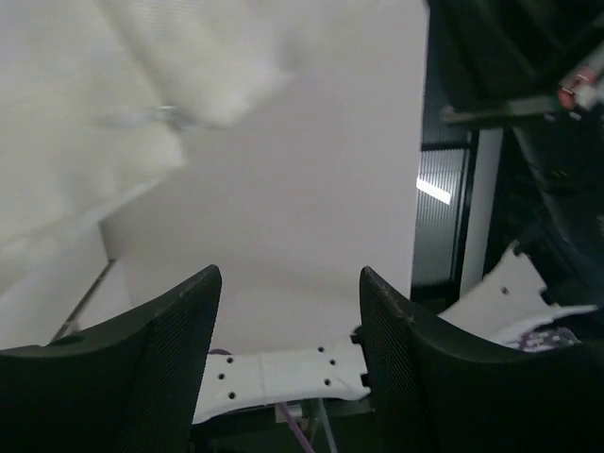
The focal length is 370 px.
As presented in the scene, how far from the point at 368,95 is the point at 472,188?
1.754m

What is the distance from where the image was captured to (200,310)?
4.68 inches

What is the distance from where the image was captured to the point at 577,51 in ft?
0.509

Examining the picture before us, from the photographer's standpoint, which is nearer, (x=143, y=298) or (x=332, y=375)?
(x=332, y=375)

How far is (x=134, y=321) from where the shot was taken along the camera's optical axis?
0.292 ft

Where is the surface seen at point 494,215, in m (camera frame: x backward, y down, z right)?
(-2.198, -0.086, 1.145)

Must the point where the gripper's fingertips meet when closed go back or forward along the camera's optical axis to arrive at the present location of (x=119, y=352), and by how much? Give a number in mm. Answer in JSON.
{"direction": "back", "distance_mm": 81}

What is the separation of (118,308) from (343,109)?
49.7cm

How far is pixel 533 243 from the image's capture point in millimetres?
287

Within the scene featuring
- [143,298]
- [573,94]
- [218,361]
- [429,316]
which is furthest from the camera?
[143,298]

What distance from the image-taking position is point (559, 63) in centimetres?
15.4

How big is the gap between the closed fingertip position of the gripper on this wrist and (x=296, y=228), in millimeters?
516

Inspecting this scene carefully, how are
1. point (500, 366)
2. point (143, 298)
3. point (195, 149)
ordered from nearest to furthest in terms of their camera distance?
point (500, 366), point (195, 149), point (143, 298)

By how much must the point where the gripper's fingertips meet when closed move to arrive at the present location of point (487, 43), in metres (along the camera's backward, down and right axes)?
(-0.009, -0.097, 0.086)

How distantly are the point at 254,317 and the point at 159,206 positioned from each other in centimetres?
27.3

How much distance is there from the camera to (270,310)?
715 millimetres

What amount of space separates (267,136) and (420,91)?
10.42 inches

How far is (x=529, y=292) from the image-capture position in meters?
0.301

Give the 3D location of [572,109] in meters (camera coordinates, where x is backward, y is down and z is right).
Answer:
(-0.167, -0.055, 0.123)

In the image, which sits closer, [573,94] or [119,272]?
[573,94]

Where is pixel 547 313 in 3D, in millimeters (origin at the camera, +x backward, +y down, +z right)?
(-293, 67, 196)

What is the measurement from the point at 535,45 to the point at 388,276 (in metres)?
0.602

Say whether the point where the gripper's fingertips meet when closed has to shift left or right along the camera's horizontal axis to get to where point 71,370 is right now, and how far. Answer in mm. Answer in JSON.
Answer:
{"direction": "left", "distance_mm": 28}

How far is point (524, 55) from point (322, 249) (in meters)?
0.546

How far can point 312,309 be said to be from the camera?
0.726m

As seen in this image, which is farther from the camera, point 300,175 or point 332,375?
point 300,175

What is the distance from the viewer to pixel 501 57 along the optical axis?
6.22 inches
